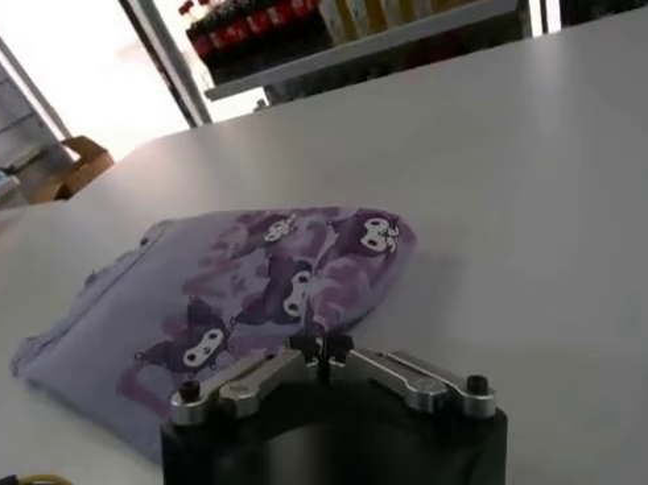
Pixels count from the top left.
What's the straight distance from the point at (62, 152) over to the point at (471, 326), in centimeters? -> About 349.0 centimeters, straight-line.
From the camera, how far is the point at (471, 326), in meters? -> I'd estimate 0.228 meters.
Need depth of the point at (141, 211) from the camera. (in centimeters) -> The camera is 55.3 centimeters from the point at (141, 211).
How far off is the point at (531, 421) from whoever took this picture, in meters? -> I'd say 0.181 meters.
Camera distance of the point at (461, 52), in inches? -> I'd say 44.0 inches.
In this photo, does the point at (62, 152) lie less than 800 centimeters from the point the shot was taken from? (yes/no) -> yes
